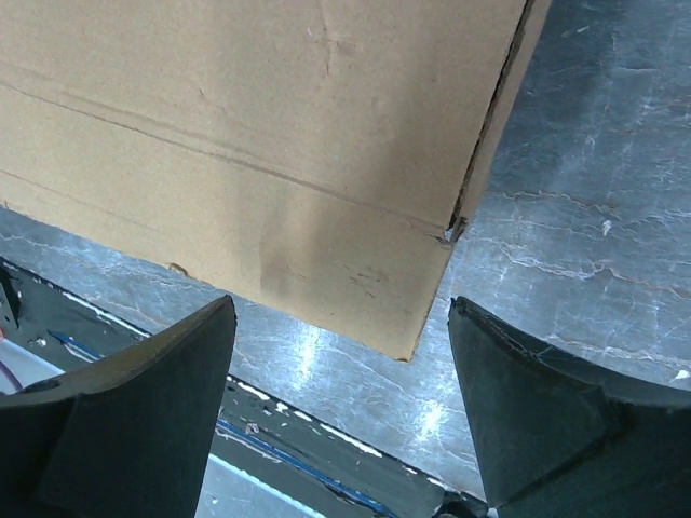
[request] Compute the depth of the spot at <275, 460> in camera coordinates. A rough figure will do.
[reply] 34 centimeters
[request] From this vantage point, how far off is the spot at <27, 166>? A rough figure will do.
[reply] 18 centimeters
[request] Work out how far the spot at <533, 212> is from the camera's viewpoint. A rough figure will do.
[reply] 17 centimeters
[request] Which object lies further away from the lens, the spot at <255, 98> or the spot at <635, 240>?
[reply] The spot at <635, 240>
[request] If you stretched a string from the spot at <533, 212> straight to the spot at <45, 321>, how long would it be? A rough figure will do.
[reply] 42 centimeters
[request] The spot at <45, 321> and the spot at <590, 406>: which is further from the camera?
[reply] The spot at <45, 321>
